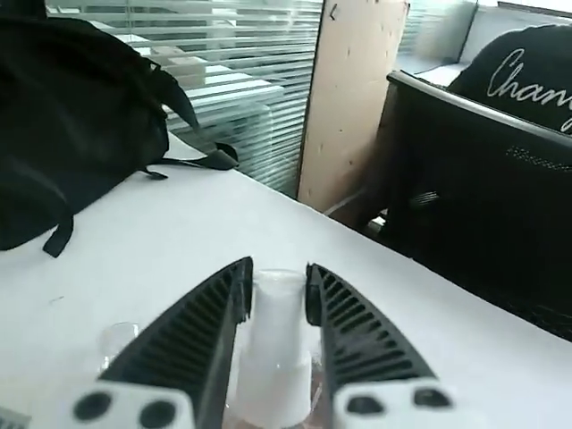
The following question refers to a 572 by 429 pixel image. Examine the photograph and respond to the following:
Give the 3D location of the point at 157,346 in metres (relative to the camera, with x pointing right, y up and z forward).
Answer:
(-0.031, -0.030, 0.091)

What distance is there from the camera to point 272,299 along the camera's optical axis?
0.135 m

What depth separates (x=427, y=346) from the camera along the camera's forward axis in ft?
1.371

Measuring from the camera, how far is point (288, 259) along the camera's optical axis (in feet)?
1.647

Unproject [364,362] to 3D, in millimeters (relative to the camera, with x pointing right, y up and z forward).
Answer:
(15, -32, 88)

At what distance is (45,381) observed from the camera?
0.327 meters

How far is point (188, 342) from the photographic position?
0.307 feet

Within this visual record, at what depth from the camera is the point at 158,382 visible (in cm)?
8.1

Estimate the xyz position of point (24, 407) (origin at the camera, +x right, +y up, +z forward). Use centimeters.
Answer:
(-20.5, -14.7, 30.5)

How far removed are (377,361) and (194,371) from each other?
1.56 inches

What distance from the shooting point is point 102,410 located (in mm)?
72

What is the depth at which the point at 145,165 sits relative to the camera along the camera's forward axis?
0.619m

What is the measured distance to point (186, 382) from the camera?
0.083m
